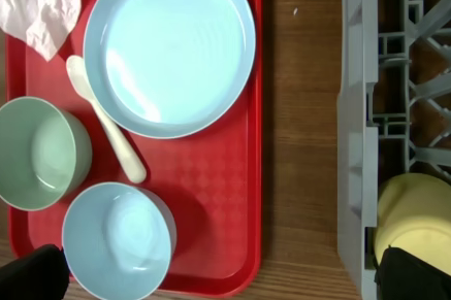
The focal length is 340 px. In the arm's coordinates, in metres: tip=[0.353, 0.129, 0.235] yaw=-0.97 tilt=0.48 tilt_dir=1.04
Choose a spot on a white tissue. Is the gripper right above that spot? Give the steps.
White tissue: pixel (36, 1)
Spot straight below the gripper: (274, 176)
Gap right in the picture ≈ -0.257 m
Gap up in the picture ≈ 0.187 m
Picture right, in the arm's axes = (cos(yaw), sin(yaw)) = (cos(-0.97), sin(-0.97)) = (0.565, -0.825)
Picture up, in the arm's axes = (-sin(yaw), cos(yaw)) = (0.825, 0.565)
Move = gap right × picture right + gap up × picture up = -0.257 × (0.565, -0.825) + 0.187 × (0.825, 0.565) = (0.009, 0.318) m
Target = tip + move = (0.353, 0.129) + (0.009, 0.318) = (0.362, 0.447) m
Length of the move = √(0.009² + 0.318²) = 0.318 m
Lined up (within 0.02 m)? 0.318 ≥ 0.02, so no
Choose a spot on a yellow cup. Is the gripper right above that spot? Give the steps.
Yellow cup: pixel (424, 220)
Spot straight below the gripper: (274, 176)
Gap right in the picture ≈ 0.098 m
Gap up in the picture ≈ -0.014 m
Picture right, in the arm's axes = (cos(yaw), sin(yaw)) = (cos(-0.97), sin(-0.97)) = (0.565, -0.825)
Picture up, in the arm's axes = (-sin(yaw), cos(yaw)) = (0.825, 0.565)
Move = gap right × picture right + gap up × picture up = 0.098 × (0.565, -0.825) + (-0.014) × (0.825, 0.565) = (0.044, -0.089) m
Target = tip + move = (0.353, 0.129) + (0.044, -0.089) = (0.397, 0.040) m
Length of the move = √(0.044² + (-0.089)²) = 0.099 m
Lined up (within 0.02 m)? 0.099 ≥ 0.02, so no
